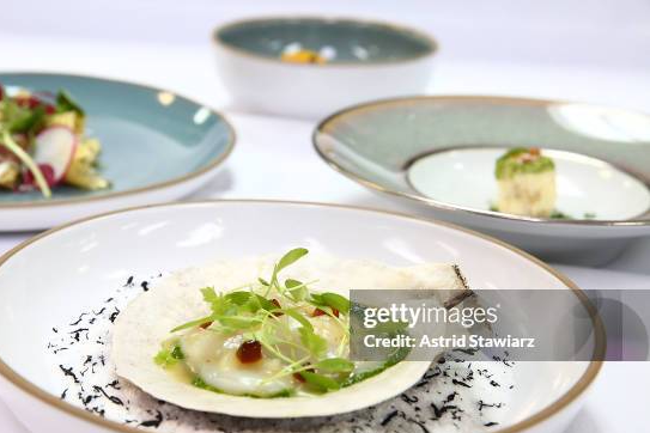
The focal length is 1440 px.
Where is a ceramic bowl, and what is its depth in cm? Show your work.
Position in the image: (330, 79)
Edges: (218, 65), (431, 60)
Apparent size = √((431 − 218)² + (65 − 60)²) = 213 px
Physical size ≈ 14.5 cm
Depth = focal length × physical size / apparent size = 1440 × 14.5 / 213 = 98.0 cm
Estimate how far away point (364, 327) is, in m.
0.60
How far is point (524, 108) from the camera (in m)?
0.87
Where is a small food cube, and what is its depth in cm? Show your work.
Position in the image: (526, 183)
Edges: (516, 148), (534, 215)
Apparent size = √((534 − 516)² + (215 − 148)²) = 69 px
Physical size ≈ 3.7 cm
Depth = focal length × physical size / apparent size = 1440 × 3.7 / 69 = 77.2 cm
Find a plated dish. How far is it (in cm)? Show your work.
Position in the image: (267, 336)
Edges: (111, 348), (463, 288)
Apparent size = √((463 − 111)² + (348 − 288)²) = 357 px
Physical size ≈ 14.6 cm
Depth = focal length × physical size / apparent size = 1440 × 14.6 / 357 = 58.9 cm
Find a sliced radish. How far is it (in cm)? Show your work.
Position in the image: (55, 150)
Edges: (55, 126), (56, 181)
Apparent size = √((56 − 55)² + (181 − 126)²) = 55 px
Physical size ≈ 3.1 cm
Depth = focal length × physical size / apparent size = 1440 × 3.1 / 55 = 81.2 cm
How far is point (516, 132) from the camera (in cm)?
85.6
